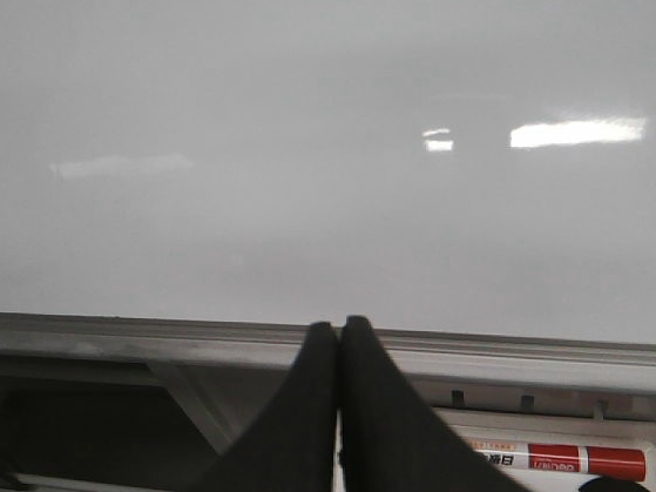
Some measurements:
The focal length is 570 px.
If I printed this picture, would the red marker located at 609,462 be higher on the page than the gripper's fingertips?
no
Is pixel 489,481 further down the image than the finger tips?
yes
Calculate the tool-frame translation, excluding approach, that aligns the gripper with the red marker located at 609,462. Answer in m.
right 0.157 meters / down 0.185 meters
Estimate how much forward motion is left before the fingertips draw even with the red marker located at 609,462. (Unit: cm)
16.1 centimeters
